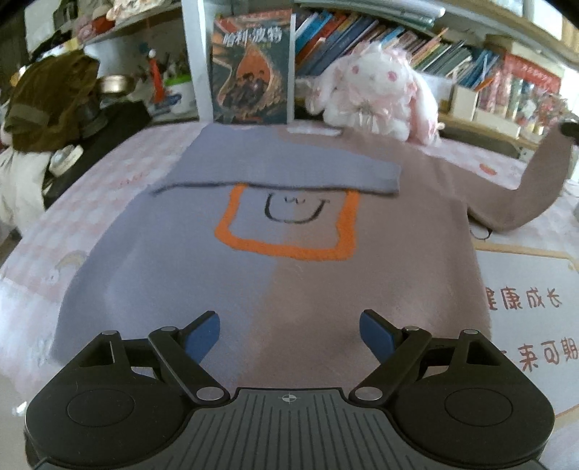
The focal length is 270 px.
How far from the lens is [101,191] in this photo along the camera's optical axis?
1.143 ft

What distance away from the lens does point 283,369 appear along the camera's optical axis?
155 millimetres

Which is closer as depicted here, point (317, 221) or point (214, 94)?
point (317, 221)

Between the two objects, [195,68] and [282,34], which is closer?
[282,34]

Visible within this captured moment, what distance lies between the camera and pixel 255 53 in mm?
396

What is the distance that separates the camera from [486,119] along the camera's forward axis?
0.420 m

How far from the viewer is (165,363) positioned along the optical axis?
71 mm

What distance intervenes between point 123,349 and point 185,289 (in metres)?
0.131

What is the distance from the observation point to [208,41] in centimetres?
40.7

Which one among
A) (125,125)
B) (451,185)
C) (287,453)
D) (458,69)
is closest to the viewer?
(287,453)

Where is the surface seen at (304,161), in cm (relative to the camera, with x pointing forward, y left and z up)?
(34.4, -1.8, 11.5)

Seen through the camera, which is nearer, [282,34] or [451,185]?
[451,185]

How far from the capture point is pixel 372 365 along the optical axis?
154 millimetres

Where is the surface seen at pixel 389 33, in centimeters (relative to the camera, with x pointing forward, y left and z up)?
(39.1, -20.0, 43.7)

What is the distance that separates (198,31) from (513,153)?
71.6 centimetres

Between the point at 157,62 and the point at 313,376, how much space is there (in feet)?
2.863

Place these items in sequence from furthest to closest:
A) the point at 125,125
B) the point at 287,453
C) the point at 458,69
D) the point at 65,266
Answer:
the point at 125,125 > the point at 458,69 > the point at 65,266 > the point at 287,453

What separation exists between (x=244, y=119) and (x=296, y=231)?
0.337 m

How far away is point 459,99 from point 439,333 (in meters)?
0.518

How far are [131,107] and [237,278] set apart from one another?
0.601 m

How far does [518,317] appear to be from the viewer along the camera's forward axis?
0.572 feet

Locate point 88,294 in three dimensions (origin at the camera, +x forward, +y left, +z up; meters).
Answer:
(0.192, 0.183, -0.041)

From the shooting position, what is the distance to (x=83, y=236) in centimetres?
27.1
